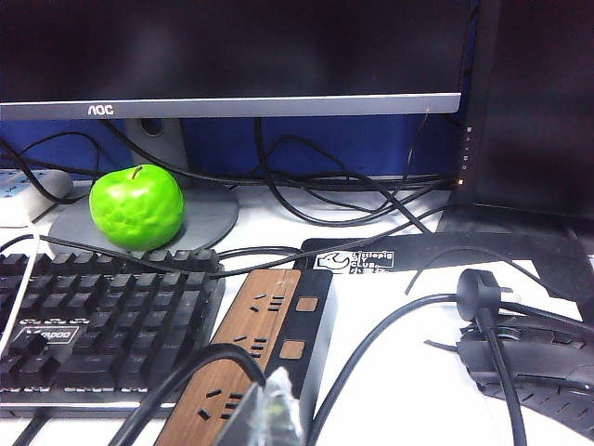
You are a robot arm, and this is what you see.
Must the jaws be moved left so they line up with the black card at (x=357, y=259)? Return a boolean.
False

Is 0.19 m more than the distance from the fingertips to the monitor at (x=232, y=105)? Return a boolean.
False

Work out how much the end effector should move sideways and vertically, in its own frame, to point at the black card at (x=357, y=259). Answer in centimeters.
5.5 to the right / 15.4 down

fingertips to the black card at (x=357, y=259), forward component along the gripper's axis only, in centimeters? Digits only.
25.5

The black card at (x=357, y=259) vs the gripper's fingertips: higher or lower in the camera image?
Higher

